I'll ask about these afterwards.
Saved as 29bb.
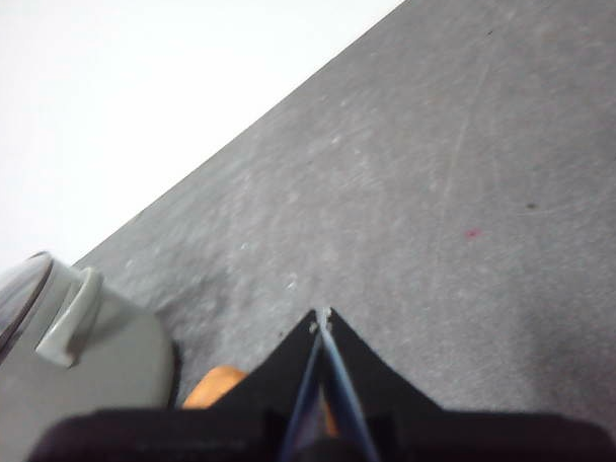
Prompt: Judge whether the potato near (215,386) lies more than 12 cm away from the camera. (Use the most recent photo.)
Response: yes

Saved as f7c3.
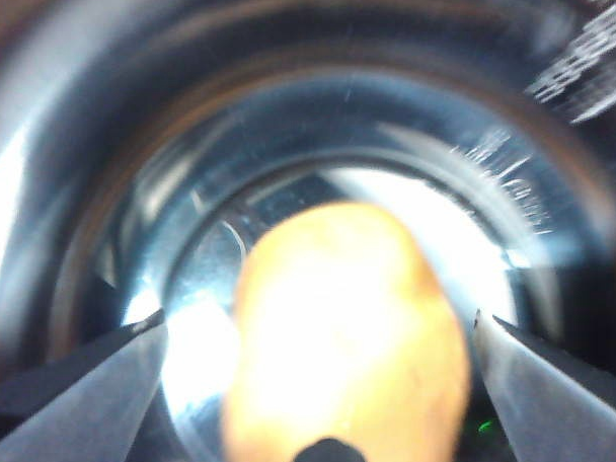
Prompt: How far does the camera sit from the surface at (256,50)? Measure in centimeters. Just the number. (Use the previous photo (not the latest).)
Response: 71.7

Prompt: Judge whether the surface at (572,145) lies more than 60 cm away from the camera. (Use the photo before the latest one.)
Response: no

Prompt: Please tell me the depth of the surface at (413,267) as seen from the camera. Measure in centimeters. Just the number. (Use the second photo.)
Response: 11.5

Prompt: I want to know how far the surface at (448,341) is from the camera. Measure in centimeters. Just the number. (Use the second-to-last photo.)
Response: 24.2

